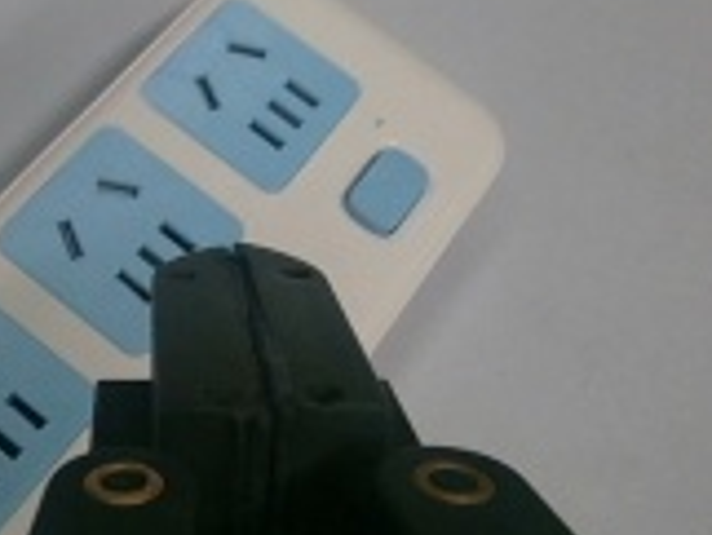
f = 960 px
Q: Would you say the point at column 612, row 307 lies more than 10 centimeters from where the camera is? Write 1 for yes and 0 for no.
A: 1
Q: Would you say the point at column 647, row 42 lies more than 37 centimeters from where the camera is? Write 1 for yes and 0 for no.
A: 0
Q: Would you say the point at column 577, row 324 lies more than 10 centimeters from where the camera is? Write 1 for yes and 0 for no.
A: 1
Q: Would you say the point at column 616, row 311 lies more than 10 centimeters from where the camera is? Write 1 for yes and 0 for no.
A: 1
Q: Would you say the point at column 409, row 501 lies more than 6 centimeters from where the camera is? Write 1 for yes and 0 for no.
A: 1
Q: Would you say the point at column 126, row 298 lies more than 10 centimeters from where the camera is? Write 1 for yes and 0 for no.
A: 1
